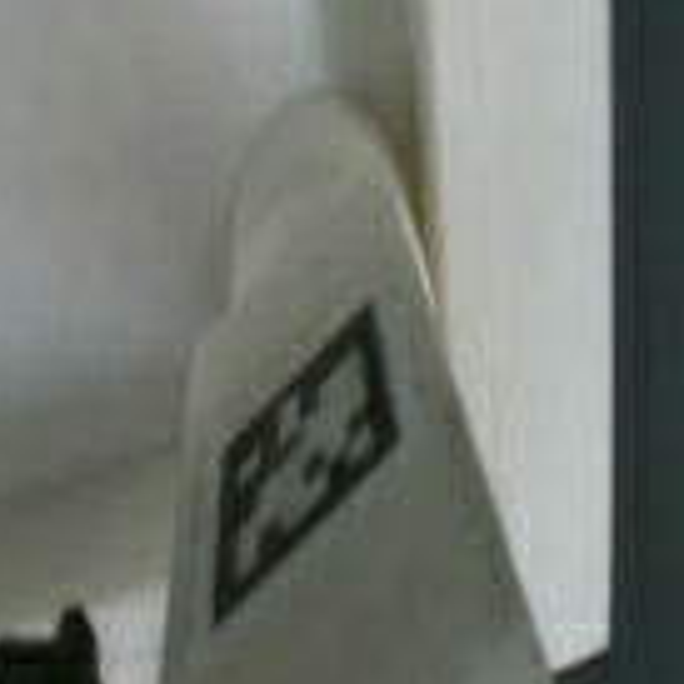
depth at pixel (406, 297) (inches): 3
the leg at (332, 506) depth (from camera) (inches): 3
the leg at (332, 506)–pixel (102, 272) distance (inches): 3
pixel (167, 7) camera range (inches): 5
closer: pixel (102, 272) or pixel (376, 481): pixel (376, 481)
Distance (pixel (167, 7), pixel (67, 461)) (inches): 2
